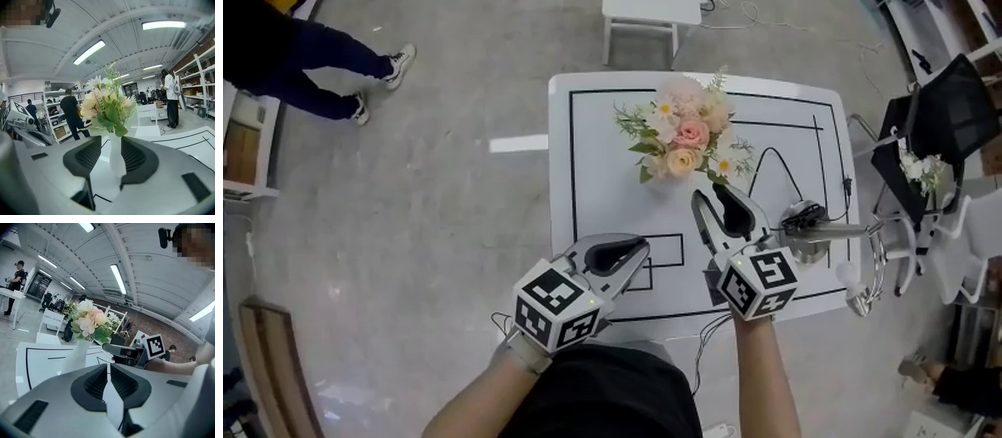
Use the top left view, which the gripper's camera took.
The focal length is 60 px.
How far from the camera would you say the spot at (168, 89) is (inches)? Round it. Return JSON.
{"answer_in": 43}
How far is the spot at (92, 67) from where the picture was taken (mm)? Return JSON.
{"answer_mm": 2815}
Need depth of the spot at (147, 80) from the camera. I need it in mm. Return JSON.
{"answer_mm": 4382}
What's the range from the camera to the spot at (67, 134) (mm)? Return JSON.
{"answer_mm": 2145}
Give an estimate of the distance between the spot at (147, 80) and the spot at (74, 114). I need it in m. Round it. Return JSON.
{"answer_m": 5.51}
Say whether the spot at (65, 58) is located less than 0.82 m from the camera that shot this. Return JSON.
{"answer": false}
